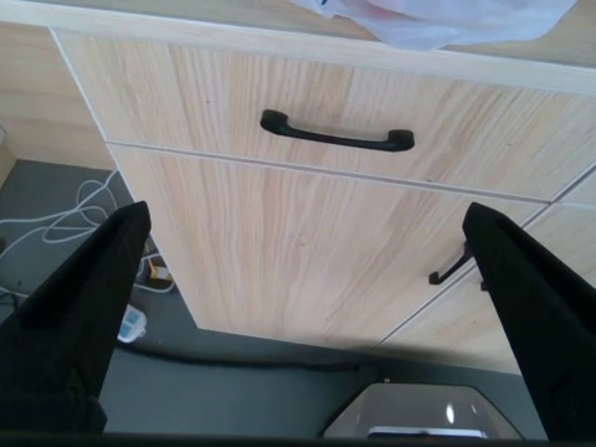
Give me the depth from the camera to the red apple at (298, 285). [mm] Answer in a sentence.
I don't see the red apple anywhere in the frame.
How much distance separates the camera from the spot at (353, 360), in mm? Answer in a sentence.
The distance between the lens and the spot at (353, 360) is 1022 mm.
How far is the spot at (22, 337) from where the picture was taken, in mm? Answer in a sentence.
Relative to the camera, the spot at (22, 337) sits at a depth of 77 mm.
